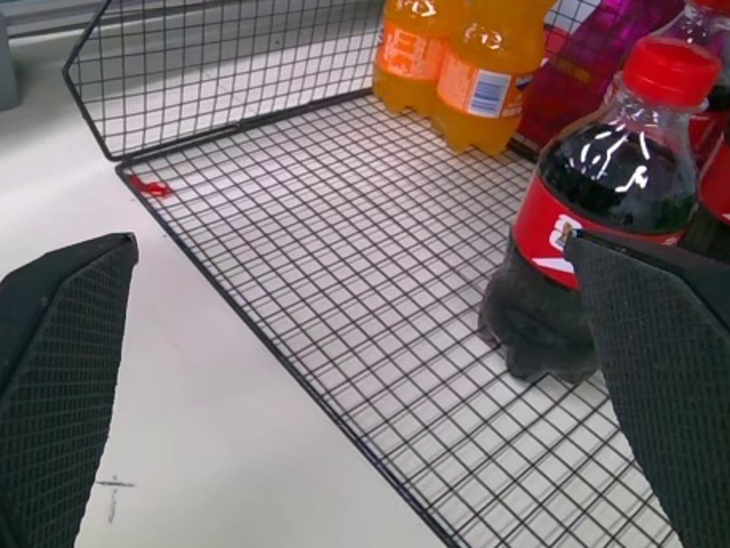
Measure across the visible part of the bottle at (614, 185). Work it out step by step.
True span ≈ 15.6 cm
Endpoints: (526, 378), (682, 41)
Span in pixels = √((682 − 526)² + (378 − 41)²) = 371 px
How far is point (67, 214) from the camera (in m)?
0.36
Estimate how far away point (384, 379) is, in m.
0.29
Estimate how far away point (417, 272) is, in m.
0.35
